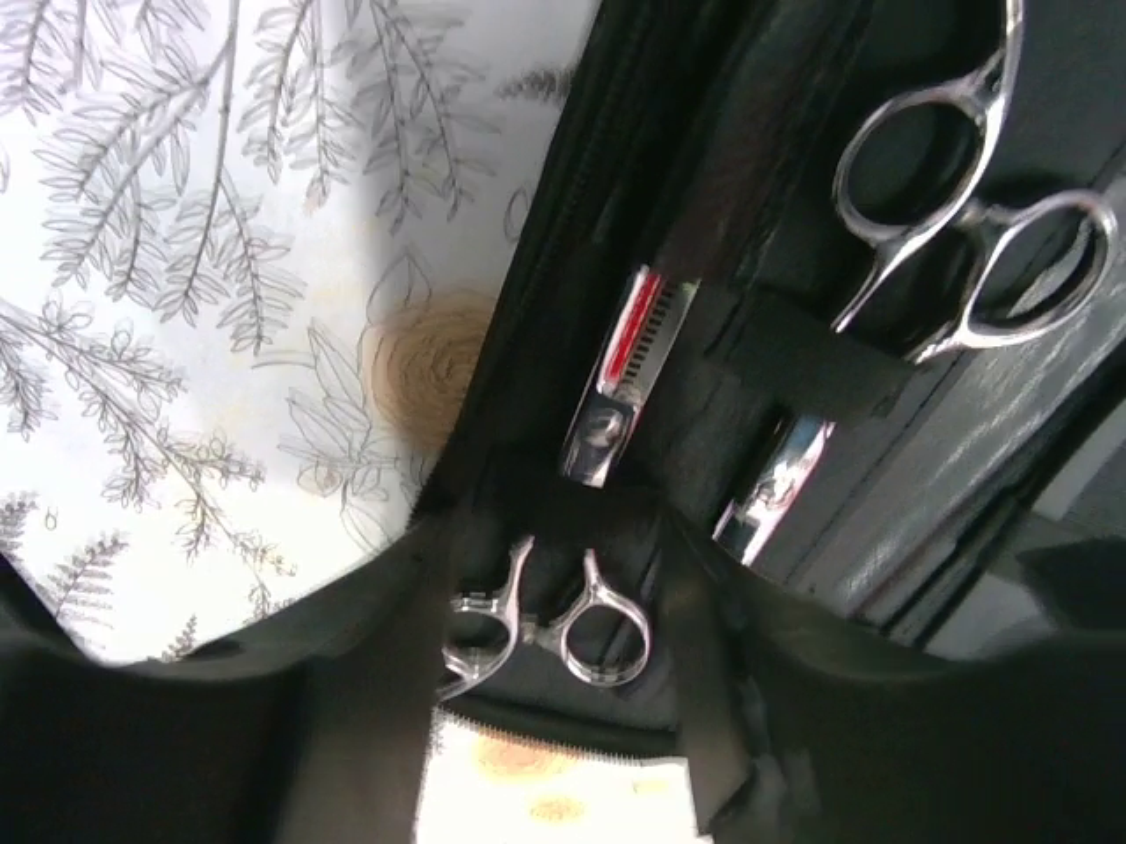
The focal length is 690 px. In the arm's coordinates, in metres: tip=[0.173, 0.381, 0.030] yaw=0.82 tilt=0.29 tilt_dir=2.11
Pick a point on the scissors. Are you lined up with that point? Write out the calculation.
Scissors: pixel (979, 95)
Spot straight below the gripper: (557, 518)
Offset right in the image ≈ 0.064 m
Offset up in the image ≈ 0.083 m
Image right, in the arm's axes = (cos(yaw), sin(yaw)) = (cos(0.82), sin(0.82)) = (0.682, 0.731)
Image up, in the arm's axes = (-sin(yaw), cos(yaw)) = (-0.731, 0.682)
Move = offset right × image right + offset up × image up = 0.064 × (0.682, 0.731) + 0.083 × (-0.731, 0.682) = (-0.017, 0.103) m
Goal = tip + move = (0.173, 0.381) + (-0.017, 0.103) = (0.156, 0.484) m
Distance to move = √((-0.017)² + 0.103²) = 0.104 m
Lined up (within 0.02 m)? 0.104 ≥ 0.02, so no
